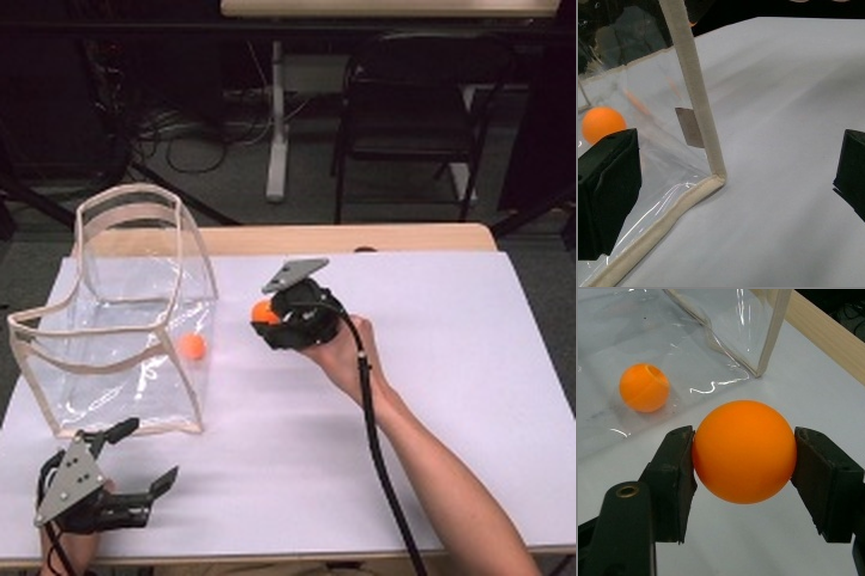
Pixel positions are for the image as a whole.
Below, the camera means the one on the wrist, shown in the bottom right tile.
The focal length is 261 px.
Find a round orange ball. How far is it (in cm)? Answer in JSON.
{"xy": [744, 451], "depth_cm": 7.7}
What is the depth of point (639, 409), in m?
0.213
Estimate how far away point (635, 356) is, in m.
0.264
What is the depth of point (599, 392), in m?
0.235
